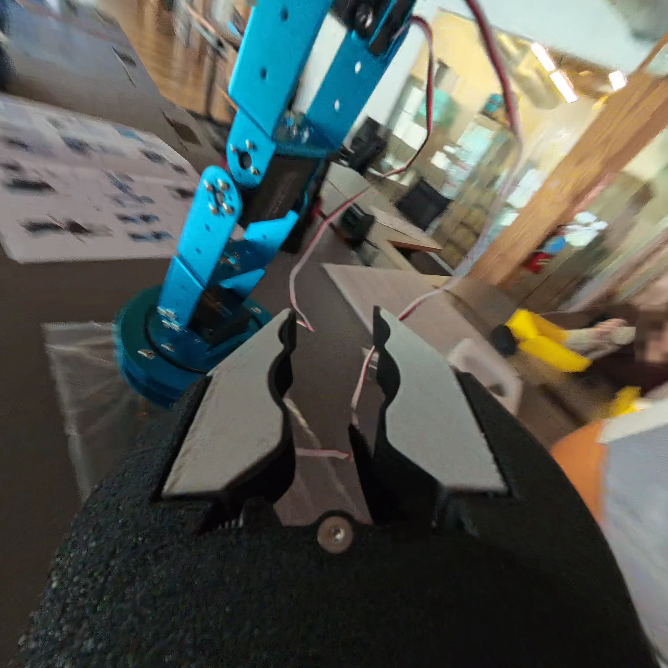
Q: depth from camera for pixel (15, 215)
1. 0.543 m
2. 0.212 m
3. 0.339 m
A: 3
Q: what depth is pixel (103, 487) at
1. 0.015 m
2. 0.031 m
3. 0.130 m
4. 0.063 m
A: 4
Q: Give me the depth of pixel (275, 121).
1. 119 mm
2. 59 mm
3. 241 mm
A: 1
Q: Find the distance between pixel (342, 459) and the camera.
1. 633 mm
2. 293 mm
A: 2
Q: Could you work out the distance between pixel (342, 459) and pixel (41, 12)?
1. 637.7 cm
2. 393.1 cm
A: 2
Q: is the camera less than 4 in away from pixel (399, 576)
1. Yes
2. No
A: 1
